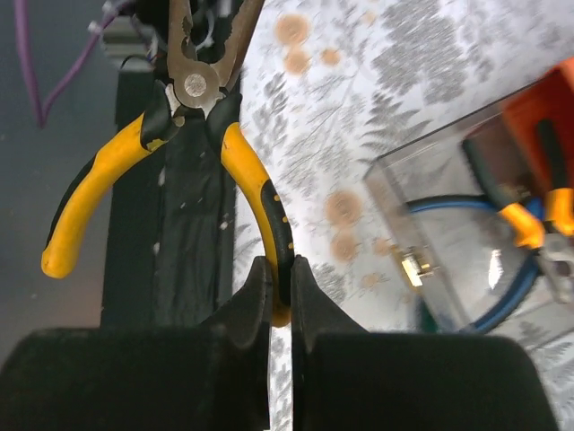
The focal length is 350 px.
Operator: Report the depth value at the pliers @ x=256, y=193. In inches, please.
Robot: 5.3
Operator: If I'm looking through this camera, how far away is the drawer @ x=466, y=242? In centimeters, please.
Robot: 36.8
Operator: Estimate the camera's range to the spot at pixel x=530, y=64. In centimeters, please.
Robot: 39.3
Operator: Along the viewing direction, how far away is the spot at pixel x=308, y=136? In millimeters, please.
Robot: 387
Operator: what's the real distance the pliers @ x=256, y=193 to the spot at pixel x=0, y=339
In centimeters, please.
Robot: 39.4
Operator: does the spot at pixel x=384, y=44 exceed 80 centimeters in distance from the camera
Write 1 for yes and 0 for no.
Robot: 0
